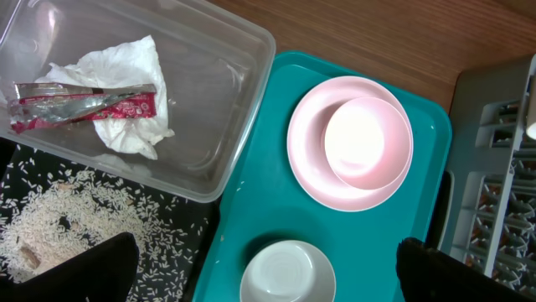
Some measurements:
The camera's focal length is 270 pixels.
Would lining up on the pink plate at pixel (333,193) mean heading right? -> yes
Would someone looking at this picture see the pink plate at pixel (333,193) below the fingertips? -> No.
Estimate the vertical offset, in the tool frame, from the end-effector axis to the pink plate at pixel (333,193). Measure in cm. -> The gripper should go 14.7 cm down.
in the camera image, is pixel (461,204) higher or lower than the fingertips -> Pixel (461,204) is higher in the camera image.
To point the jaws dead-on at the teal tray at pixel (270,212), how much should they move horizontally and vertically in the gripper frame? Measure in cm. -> Move 0.3 cm right and 16.9 cm down.
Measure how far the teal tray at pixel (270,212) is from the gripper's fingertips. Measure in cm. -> The gap is 28.6 cm.
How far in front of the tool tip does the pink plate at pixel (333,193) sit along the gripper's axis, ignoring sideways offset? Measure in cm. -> 24.6 cm in the pointing direction.
